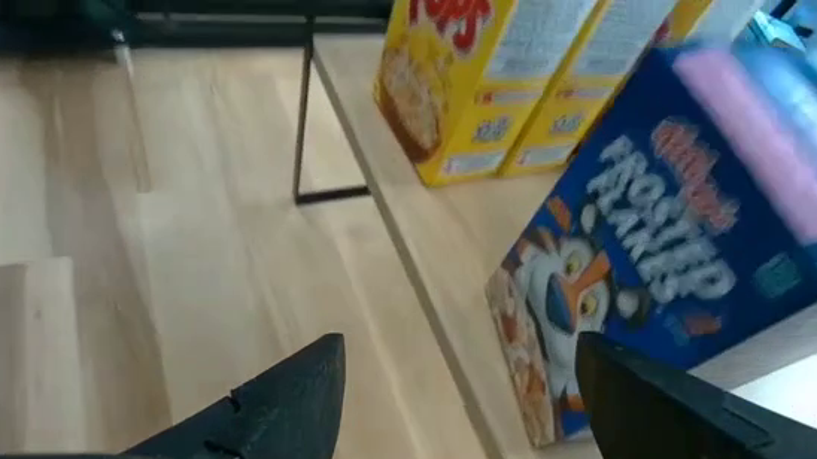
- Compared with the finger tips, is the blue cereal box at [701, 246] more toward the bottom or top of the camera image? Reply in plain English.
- The blue cereal box at [701, 246] is nearer the top of the camera image than the finger tips.
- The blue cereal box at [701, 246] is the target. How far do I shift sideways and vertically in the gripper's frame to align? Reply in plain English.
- You'd move 0.053 m to the right and 0.022 m up.
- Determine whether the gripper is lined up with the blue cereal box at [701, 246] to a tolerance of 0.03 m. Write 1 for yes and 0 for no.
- 0
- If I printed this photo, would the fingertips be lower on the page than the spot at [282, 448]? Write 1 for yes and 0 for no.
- 0.
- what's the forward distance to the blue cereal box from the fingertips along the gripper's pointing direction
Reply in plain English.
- Roughly 0.009 m ahead of the tips.
